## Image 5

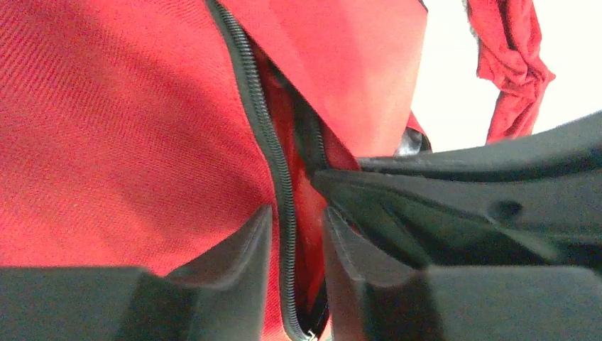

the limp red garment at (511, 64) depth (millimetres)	416
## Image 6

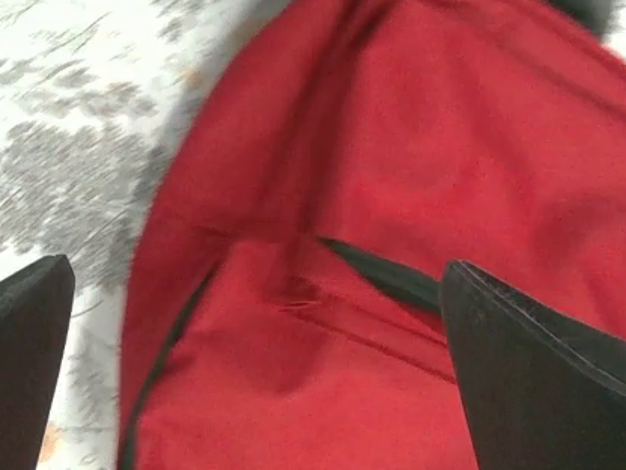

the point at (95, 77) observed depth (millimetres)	392
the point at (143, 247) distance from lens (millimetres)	354
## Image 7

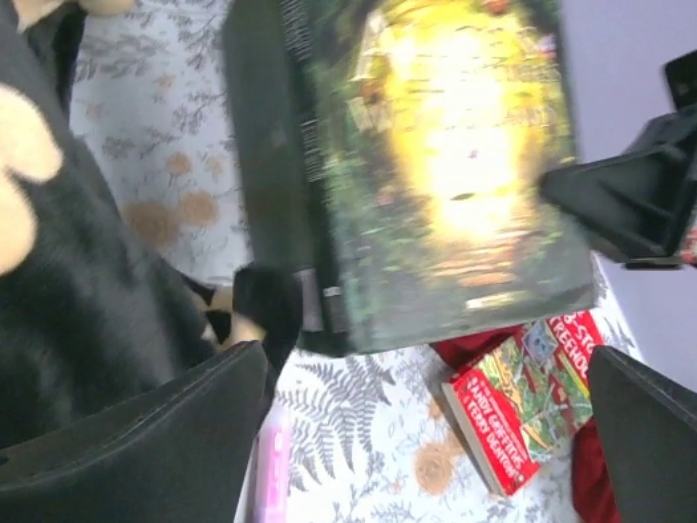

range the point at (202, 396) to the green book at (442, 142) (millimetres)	207
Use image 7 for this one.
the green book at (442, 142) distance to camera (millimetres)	286
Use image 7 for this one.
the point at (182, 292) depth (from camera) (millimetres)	330
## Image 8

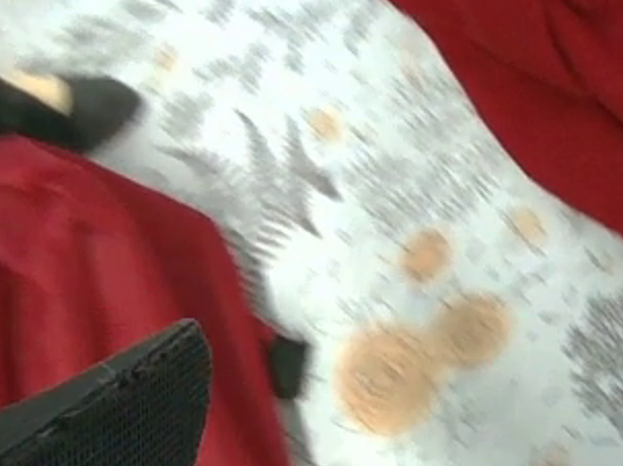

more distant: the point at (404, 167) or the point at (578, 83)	point at (404, 167)
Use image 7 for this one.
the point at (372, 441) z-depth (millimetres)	486
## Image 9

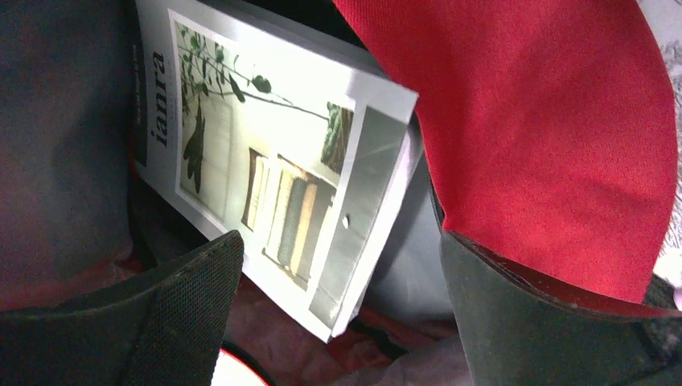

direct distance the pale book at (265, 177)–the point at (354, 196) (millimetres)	62
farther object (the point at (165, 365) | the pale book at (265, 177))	pale book at (265, 177)
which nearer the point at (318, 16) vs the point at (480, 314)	point at (480, 314)
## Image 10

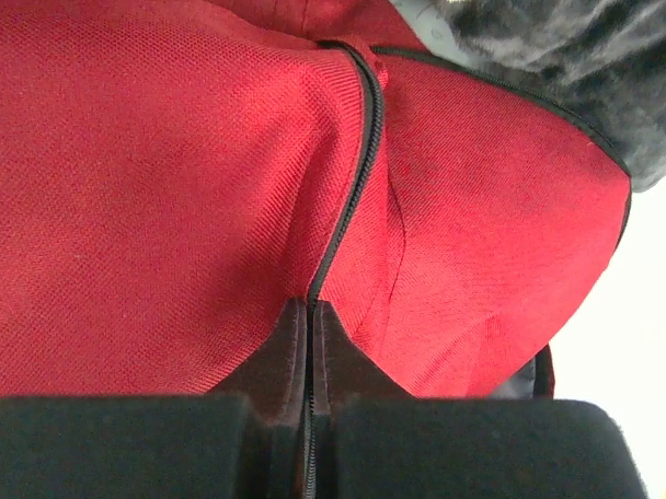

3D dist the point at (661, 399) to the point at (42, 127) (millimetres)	581
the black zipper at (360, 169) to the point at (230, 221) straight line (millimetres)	51
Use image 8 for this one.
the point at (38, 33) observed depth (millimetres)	500
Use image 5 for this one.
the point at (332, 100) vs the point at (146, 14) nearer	point at (146, 14)
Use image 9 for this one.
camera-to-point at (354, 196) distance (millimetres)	175
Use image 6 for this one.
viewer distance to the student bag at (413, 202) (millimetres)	328
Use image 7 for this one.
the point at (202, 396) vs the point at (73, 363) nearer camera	point at (202, 396)
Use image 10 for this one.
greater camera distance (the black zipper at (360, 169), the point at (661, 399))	point at (661, 399)
